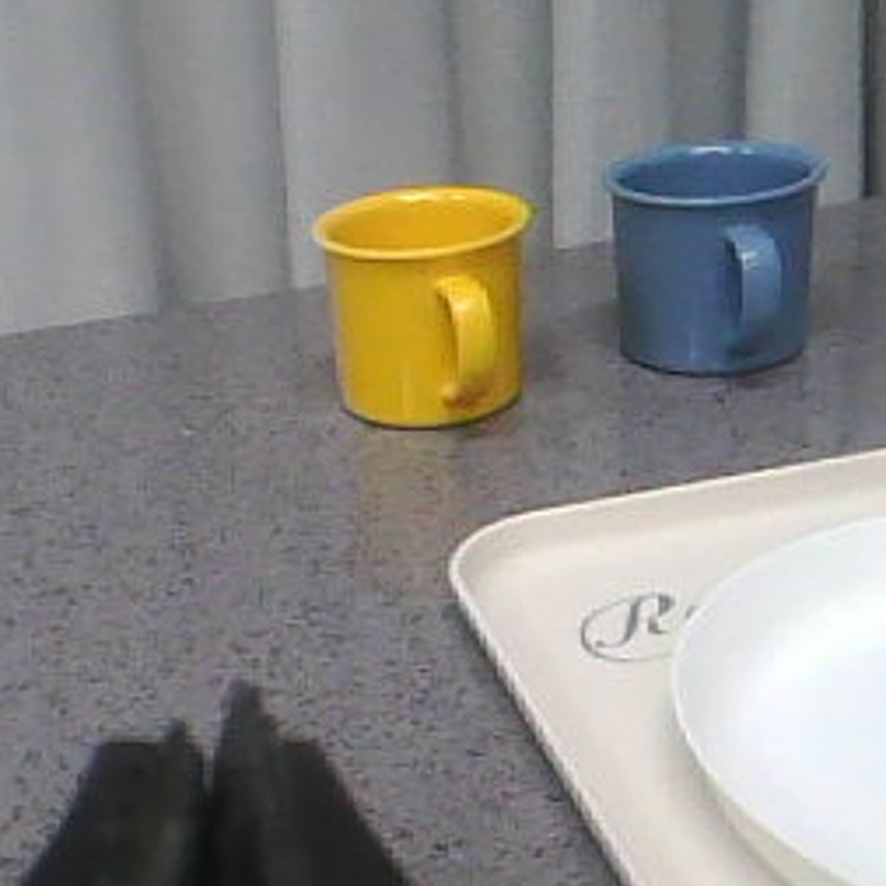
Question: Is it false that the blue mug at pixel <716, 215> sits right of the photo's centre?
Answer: No.

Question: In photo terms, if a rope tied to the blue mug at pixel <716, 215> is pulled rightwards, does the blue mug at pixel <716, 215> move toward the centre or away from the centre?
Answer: Away from the centre.

